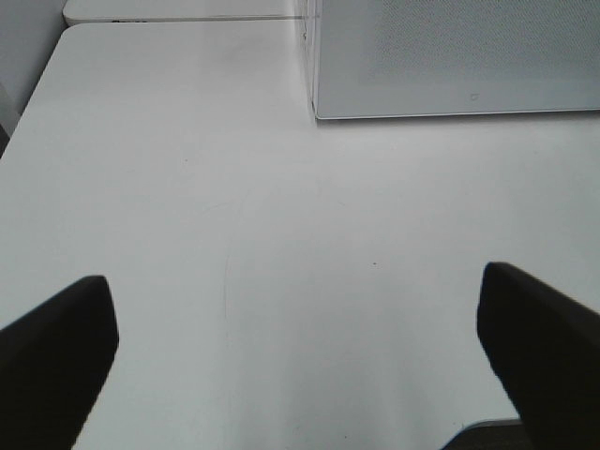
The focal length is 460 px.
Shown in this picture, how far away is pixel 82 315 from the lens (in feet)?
0.339

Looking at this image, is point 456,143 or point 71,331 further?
point 456,143

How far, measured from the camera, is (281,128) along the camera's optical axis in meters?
0.538

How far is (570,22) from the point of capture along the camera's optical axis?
0.459 m

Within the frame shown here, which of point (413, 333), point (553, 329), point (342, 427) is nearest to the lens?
point (553, 329)

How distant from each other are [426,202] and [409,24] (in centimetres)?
17.3

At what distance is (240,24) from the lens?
2.242 ft

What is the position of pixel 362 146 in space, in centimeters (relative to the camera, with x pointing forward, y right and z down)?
(51.8, 7.2, -6.5)

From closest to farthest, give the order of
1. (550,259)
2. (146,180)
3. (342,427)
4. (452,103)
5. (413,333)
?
(342,427) → (413,333) → (550,259) → (146,180) → (452,103)

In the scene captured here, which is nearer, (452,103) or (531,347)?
(531,347)

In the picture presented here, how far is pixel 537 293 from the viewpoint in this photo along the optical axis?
100mm

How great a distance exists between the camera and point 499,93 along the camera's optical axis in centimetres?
51.9

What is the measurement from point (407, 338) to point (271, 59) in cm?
41.4

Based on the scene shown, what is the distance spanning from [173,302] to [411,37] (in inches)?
13.26

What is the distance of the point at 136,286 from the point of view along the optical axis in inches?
15.93

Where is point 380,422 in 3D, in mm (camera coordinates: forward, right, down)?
(334, 59, 156)

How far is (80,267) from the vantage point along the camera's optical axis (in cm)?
41.7

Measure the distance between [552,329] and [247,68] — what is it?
0.572 metres

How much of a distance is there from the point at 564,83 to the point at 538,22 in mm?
92

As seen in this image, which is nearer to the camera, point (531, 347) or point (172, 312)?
point (531, 347)

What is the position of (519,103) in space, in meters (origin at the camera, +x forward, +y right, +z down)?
(0.531, 0.252, -0.115)

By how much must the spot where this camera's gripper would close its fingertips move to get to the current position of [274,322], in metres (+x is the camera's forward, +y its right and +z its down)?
(0.262, -0.020, 0.066)

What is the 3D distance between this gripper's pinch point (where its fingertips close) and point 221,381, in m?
0.260

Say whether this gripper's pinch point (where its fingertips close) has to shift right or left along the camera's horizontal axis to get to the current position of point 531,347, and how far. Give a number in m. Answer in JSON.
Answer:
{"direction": "right", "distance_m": 0.050}

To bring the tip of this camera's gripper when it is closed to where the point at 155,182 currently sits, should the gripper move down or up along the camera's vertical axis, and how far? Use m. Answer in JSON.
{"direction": "up", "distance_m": 0.055}

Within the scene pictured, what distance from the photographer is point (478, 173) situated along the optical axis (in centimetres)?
49.1

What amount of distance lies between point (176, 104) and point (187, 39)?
0.473 feet
